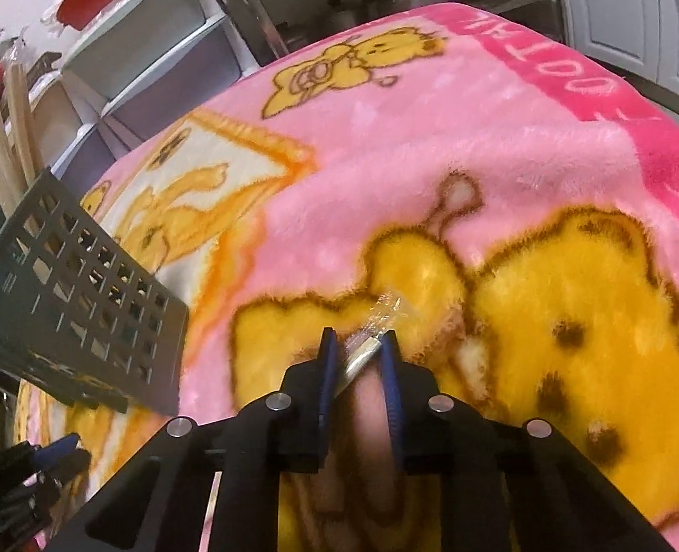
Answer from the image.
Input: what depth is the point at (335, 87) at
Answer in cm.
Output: 27.0 centimetres.
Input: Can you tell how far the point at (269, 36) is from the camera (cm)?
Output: 50.6 centimetres.
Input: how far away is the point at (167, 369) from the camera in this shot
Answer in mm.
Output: 153 millimetres.
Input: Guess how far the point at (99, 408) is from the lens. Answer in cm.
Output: 17.6 centimetres.
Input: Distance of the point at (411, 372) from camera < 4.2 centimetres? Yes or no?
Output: No.
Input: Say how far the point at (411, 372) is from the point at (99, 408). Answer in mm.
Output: 227 millimetres.
